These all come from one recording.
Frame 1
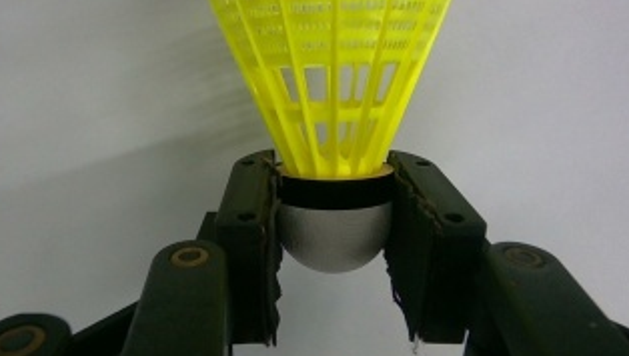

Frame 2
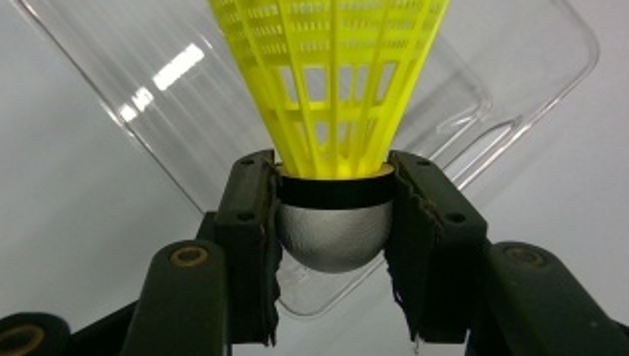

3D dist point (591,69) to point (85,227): 11.6 inches
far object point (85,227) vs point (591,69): point (591,69)
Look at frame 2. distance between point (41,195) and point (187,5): 4.9 inches
